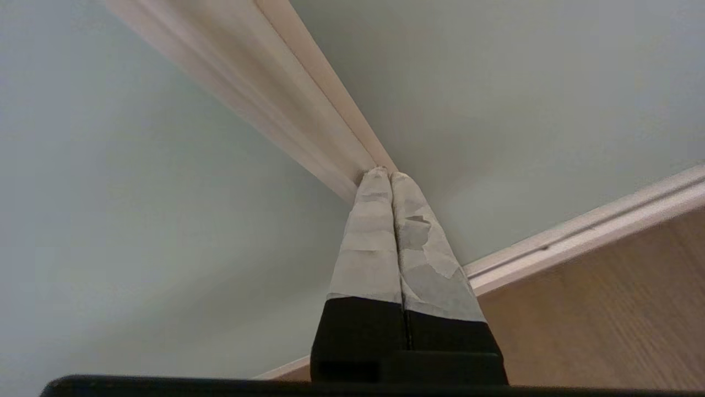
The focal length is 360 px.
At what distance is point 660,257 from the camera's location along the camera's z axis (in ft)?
2.112

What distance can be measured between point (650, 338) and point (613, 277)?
11.0 cm

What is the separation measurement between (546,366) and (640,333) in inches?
6.60

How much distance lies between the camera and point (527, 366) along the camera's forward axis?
0.643 m

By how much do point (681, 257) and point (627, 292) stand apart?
11.4 centimetres

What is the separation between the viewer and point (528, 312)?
67.4 cm

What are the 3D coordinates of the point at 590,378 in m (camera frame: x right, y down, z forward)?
(0.414, 0.311, 0.608)

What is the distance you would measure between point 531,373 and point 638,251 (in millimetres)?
305

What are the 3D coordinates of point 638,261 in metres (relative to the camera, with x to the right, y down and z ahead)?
(0.532, 0.114, 0.651)

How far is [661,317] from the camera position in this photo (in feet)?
2.007

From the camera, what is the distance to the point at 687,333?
1.949ft

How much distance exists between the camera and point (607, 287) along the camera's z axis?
651 millimetres

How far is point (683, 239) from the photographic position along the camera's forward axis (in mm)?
641

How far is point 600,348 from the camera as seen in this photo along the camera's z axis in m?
0.621

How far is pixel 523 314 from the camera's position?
0.675 meters

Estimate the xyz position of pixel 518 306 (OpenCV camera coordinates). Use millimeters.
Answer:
(321, 206, 681)
